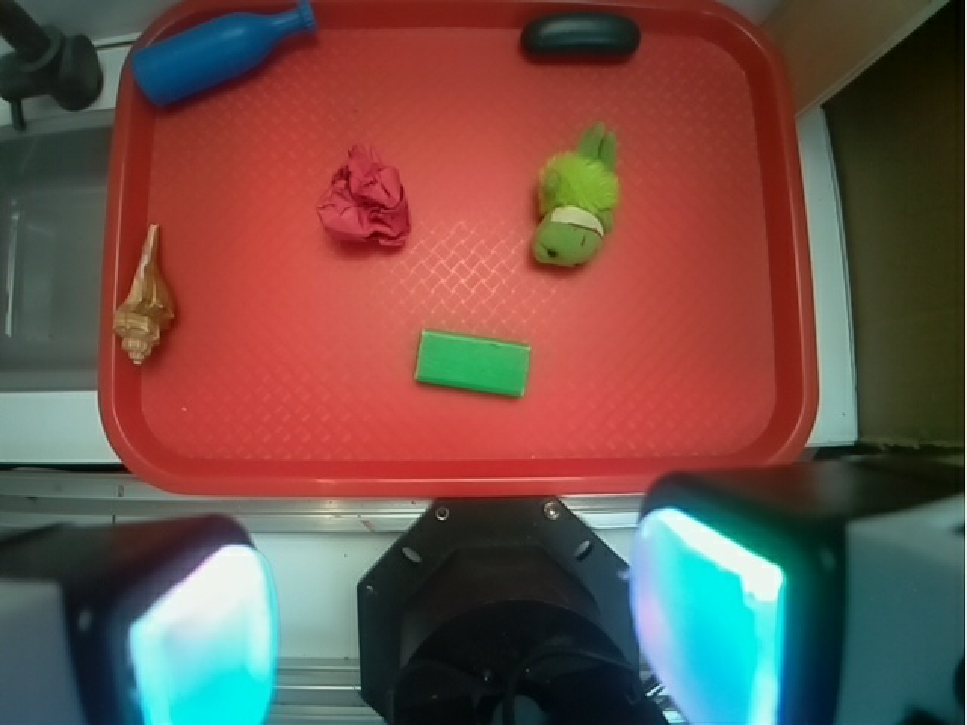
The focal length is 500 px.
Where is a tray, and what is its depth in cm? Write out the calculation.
Location: (455, 444)
Edges: (106, 247), (807, 247)
Span in the image = 807 - 106 = 701 px
Actual span: about 39.8 cm
Distance = focal length * actual span / span in the image = 500 * 39.8 / 701 = 28.4 cm
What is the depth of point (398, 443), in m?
0.277
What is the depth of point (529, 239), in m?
0.287
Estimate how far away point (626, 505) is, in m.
0.283
